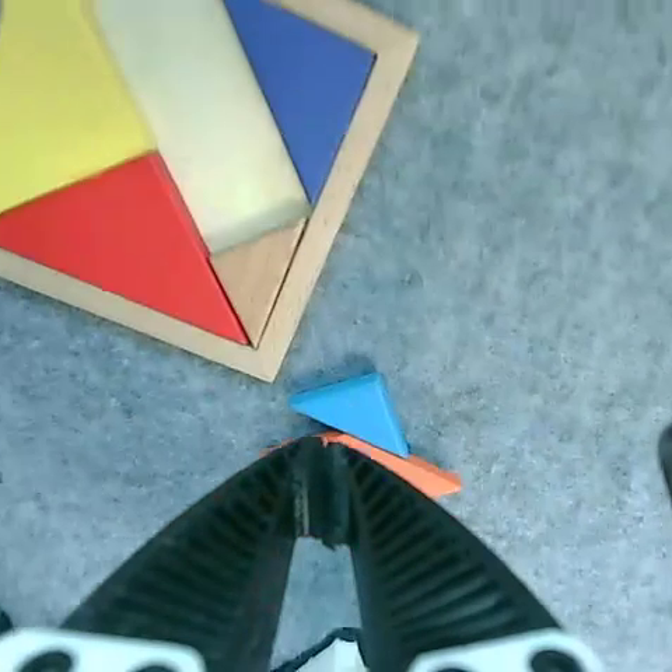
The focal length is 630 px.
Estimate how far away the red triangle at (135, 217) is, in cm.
21.0
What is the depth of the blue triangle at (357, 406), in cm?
23.6
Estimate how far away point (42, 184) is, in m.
0.196
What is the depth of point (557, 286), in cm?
21.4
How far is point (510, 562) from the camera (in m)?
0.256
